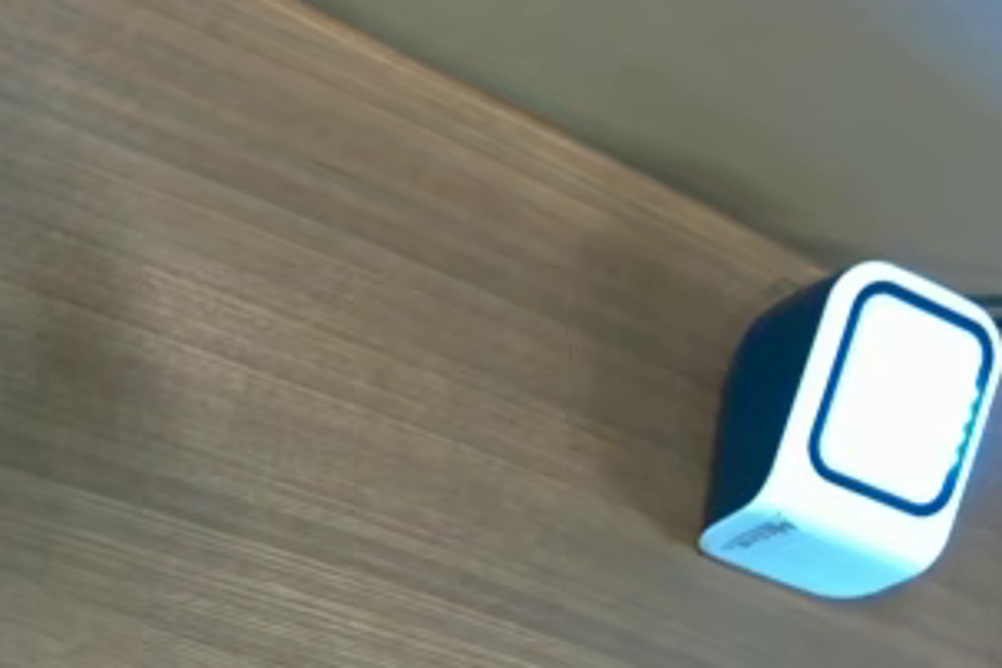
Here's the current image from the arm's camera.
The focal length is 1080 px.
How wide is the white barcode scanner, for grasping purposes? 103mm
distance camera the white barcode scanner 425mm
